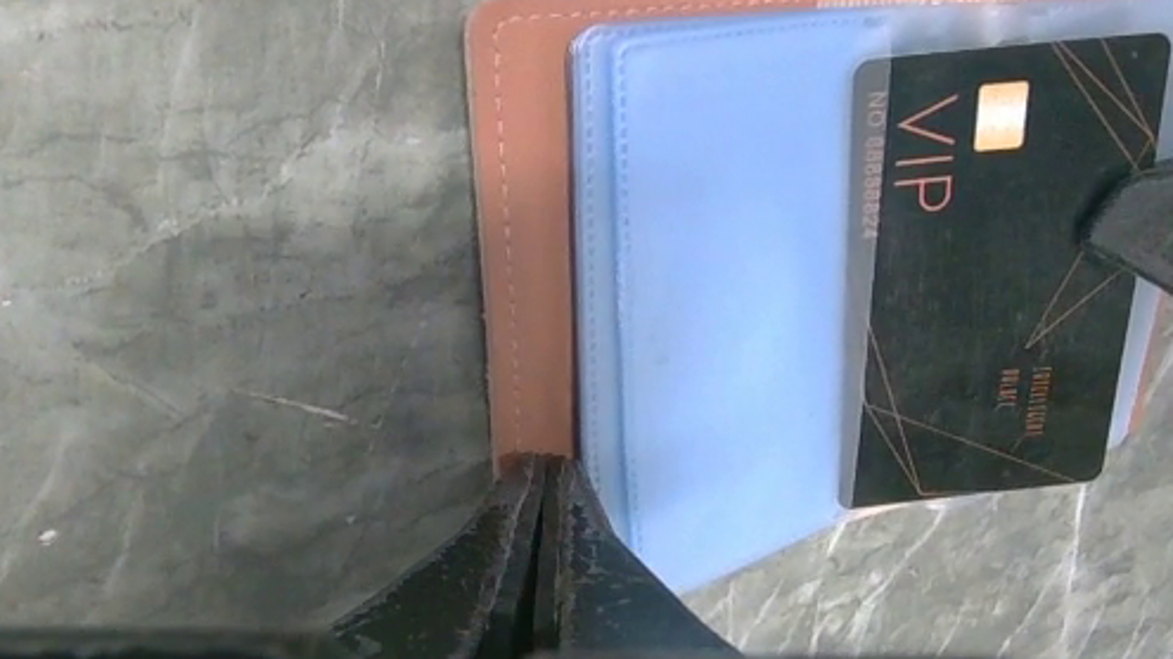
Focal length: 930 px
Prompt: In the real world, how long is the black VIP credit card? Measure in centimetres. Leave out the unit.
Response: 8.5

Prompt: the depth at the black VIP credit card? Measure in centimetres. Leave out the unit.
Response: 16.8

